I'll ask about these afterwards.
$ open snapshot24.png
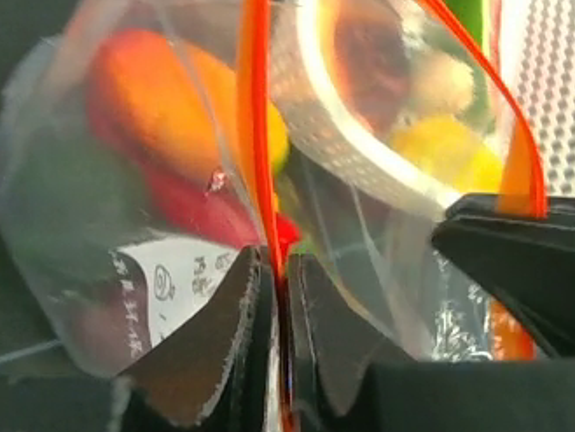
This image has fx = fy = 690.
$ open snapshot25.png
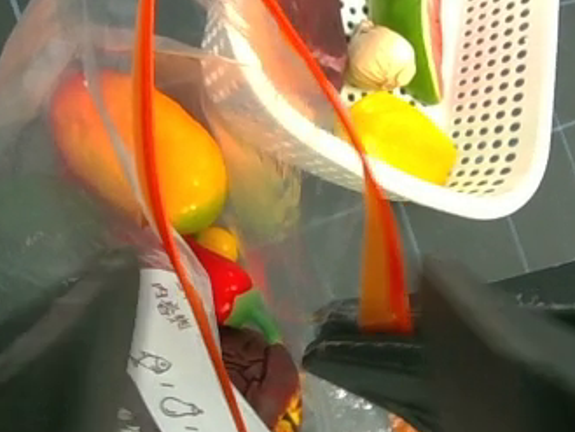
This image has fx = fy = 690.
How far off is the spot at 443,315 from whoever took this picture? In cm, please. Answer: In this image, the depth of the spot at 443,315 is roughly 12.8 cm.
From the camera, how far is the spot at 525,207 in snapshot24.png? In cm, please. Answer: In camera coordinates, the spot at 525,207 in snapshot24.png has a depth of 17.5 cm.
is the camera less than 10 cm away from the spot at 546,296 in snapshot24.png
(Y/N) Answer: N
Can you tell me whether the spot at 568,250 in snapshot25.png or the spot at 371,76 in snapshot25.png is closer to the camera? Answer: Of the spot at 568,250 in snapshot25.png and the spot at 371,76 in snapshot25.png, the shallower in depth is the spot at 371,76 in snapshot25.png.
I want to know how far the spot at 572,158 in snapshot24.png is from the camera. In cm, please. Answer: Seen from the camera, the spot at 572,158 in snapshot24.png lies at a depth of 46.4 cm.
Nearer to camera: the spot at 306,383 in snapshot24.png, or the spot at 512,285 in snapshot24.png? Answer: Out of the spot at 306,383 in snapshot24.png and the spot at 512,285 in snapshot24.png, closest to the camera is the spot at 306,383 in snapshot24.png.
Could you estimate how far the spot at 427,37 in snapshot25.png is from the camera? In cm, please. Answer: The distance between the lens and the spot at 427,37 in snapshot25.png is 46.5 cm.
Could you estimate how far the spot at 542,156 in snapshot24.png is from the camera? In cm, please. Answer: The spot at 542,156 in snapshot24.png appears at a camera distance of 48.0 cm.
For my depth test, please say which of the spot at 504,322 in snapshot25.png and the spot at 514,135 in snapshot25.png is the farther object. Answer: Comparing the spot at 514,135 in snapshot25.png and the spot at 504,322 in snapshot25.png, the more distant object is the spot at 514,135 in snapshot25.png.
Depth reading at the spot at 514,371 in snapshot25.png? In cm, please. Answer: From where the picture was taken, the spot at 514,371 in snapshot25.png is about 8.9 cm away.
